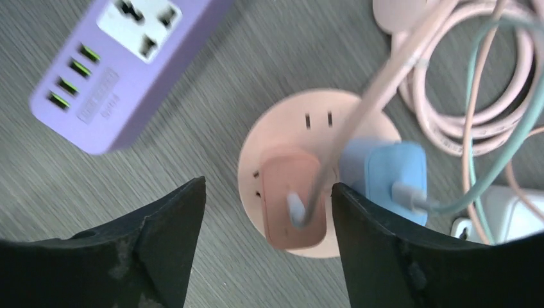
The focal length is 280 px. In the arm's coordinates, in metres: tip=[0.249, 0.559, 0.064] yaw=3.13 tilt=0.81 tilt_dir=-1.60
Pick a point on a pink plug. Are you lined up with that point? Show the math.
Pink plug: pixel (292, 205)
Spot straight below the gripper: (267, 186)
Error right in the picture ≈ 0.012 m
Error up in the picture ≈ -0.007 m
Picture right, in the arm's axes = (cos(yaw), sin(yaw)) = (cos(3.13), sin(3.13)) = (-1.000, 0.012)
Picture up, in the arm's axes = (-sin(yaw), cos(yaw)) = (-0.012, -1.000)
Move = error right × picture right + error up × picture up = 0.012 × (-1.000, 0.012) + (-0.007) × (-0.012, -1.000) = (-0.012, 0.007) m
Goal = tip + move = (0.249, 0.559) + (-0.012, 0.007) = (0.237, 0.566) m
Length of the move = √((-0.012)² + 0.007²) = 0.014 m
Lined up (within 0.02 m)? 0.014 < 0.02, so yes
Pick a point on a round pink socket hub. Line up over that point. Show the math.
Round pink socket hub: pixel (281, 125)
Spot straight below the gripper: (267, 186)
Error right in the picture ≈ 0.009 m
Error up in the picture ≈ 0.033 m
Picture right, in the arm's axes = (cos(yaw), sin(yaw)) = (cos(3.13), sin(3.13)) = (-1.000, 0.012)
Picture up, in the arm's axes = (-sin(yaw), cos(yaw)) = (-0.012, -1.000)
Move = error right × picture right + error up × picture up = 0.009 × (-1.000, 0.012) + 0.033 × (-0.012, -1.000) = (-0.009, -0.033) m
Goal = tip + move = (0.249, 0.559) + (-0.009, -0.033) = (0.240, 0.526) m
Length of the move = √((-0.009)² + (-0.033)²) = 0.034 m
Lined up before the move (within 0.02 m)? 0.034 ≥ 0.02, so no
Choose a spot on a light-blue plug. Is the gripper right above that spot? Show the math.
Light-blue plug: pixel (391, 176)
Spot straight below the gripper: (267, 186)
Error right in the picture ≈ 0.052 m
Error up in the picture ≈ 0.011 m
Picture right, in the arm's axes = (cos(yaw), sin(yaw)) = (cos(3.13), sin(3.13)) = (-1.000, 0.012)
Picture up, in the arm's axes = (-sin(yaw), cos(yaw)) = (-0.012, -1.000)
Move = error right × picture right + error up × picture up = 0.052 × (-1.000, 0.012) + 0.011 × (-0.012, -1.000) = (-0.052, -0.010) m
Goal = tip + move = (0.249, 0.559) + (-0.052, -0.010) = (0.197, 0.549) m
Length of the move = √((-0.052)² + (-0.010)²) = 0.053 m
Lined up (within 0.02 m)? 0.053 ≥ 0.02, so no
